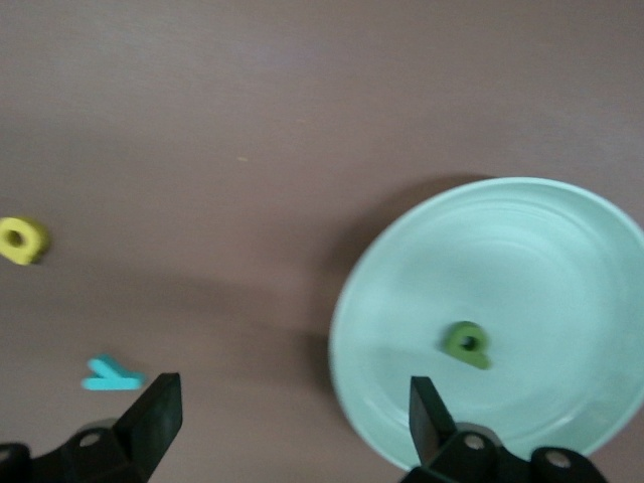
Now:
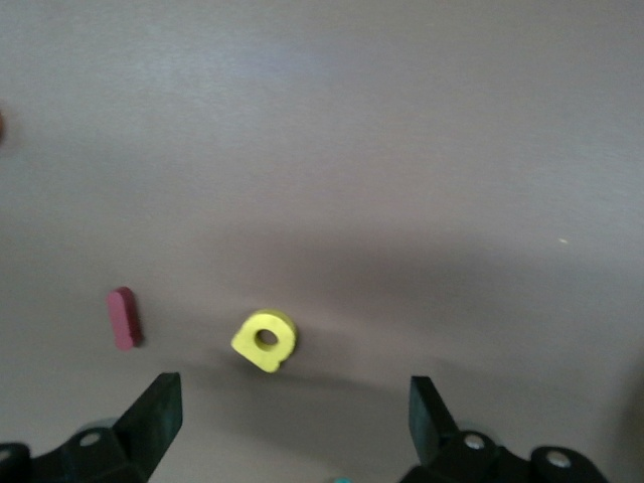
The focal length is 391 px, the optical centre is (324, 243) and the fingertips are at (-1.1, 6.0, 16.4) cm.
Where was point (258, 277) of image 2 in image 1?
[9, 190]
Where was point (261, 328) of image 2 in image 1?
[10, 229]
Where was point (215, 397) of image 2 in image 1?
out of view
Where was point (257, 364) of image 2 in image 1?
[10, 258]
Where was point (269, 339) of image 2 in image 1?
[18, 239]
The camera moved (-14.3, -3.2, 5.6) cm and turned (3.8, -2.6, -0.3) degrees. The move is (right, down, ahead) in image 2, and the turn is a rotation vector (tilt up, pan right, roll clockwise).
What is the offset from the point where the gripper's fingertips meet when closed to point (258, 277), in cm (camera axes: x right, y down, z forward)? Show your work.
Match in image 1: (9, 190)
Lens distortion: small
Without the rotation = (9, 190) rotated by (-3.8, 2.6, 0.3) degrees = (39, 216)
Disparity in x = 39 - 258 = -219 px
Pixels from centre = 39 - 324 = -285 px
Depth = (focal length · move right - pixels from centre · move ahead) / disparity = (391 · (-14.3) - (-285) · 5.6) / (-219) = (-5591.3 - (-1596)) / (-219) = -3995.3 / (-219) = 18.2 cm
Right of the camera = (x - centre x) · depth / focal length = (258 - 324) · 18.2 / 391 = -3.1 cm
Down from the camera = (y - centre y) · depth / focal length = (277 - 243) · 18.2 / 391 = 1.6 cm
Offset = (right, down, depth) - fingertips = (-3.1, 1.6, 18.2) - (-1.1, 6.0, 16.4) = (-2.0, -4.4, 1.8) cm
If I closed now, would that point be between the fingertips? no
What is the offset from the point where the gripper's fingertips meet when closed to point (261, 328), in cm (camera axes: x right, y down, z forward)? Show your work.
Match in image 1: (10, 229)
Lens distortion: small
Without the rotation = (10, 229) rotated by (-3.8, 2.6, 0.3) degrees = (38, 253)
Disparity in x = 38 - 261 = -223 px
Pixels from centre = 38 - 324 = -286 px
Depth = (focal length · move right - pixels from centre · move ahead) / disparity = (391 · (-14.3) - (-286) · 5.6) / (-223) = (-5591.3 - (-1601.6)) / (-223) = -3989.7 / (-223) = 17.9 cm
Right of the camera = (x - centre x) · depth / focal length = (261 - 324) · 17.9 / 391 = -2.9 cm
Down from the camera = (y - centre y) · depth / focal length = (328 - 243) · 17.9 / 391 = 3.9 cm
Offset = (right, down, depth) - fingertips = (-2.9, 3.9, 17.9) - (-1.1, 6.0, 16.4) = (-1.8, -2.1, 1.5) cm
If I closed now, would that point be between the fingertips? no
